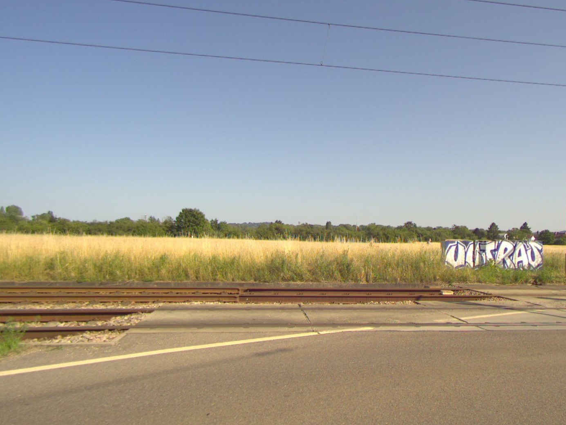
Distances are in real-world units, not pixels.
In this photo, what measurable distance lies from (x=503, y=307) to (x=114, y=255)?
10268 mm

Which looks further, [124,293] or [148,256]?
[148,256]

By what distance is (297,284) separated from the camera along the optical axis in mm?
10837

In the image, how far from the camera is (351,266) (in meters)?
12.2

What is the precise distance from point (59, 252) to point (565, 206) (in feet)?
52.9

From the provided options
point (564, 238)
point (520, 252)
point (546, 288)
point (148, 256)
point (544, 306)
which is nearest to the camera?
point (544, 306)

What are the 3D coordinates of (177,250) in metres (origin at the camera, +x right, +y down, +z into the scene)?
(-3.12, 1.10, 12.20)

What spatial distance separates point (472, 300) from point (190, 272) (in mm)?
7635

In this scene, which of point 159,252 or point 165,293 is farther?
point 159,252

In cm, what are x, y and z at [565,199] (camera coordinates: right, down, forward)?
(957, -44, 1294)

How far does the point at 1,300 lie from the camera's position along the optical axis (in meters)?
8.20

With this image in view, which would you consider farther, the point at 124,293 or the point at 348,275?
the point at 348,275

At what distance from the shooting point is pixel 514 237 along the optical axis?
14.9 m

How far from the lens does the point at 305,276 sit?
472 inches

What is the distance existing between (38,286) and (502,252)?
15066 mm

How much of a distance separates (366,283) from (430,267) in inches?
109

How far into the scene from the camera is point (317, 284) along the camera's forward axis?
10886 millimetres

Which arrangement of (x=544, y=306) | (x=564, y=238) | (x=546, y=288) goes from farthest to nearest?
(x=564, y=238)
(x=546, y=288)
(x=544, y=306)

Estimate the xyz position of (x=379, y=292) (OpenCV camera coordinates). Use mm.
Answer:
(2319, 1838, 9495)

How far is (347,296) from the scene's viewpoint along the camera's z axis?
30.8 ft

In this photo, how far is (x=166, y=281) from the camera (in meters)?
10.6

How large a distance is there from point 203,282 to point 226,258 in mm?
1457

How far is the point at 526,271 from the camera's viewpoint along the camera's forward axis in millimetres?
12629
